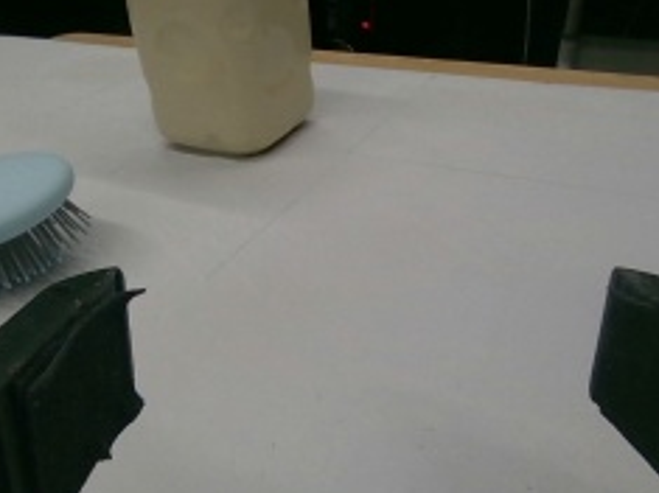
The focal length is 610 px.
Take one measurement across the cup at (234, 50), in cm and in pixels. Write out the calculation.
Actual span ≈ 9.6 cm
Opposite edges: (140, 55), (310, 47)
Apparent span = √((310 − 140)² + (55 − 47)²) = 170 px
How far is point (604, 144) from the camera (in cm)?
33.3
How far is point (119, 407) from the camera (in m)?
0.09
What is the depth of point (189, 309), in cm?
24.1
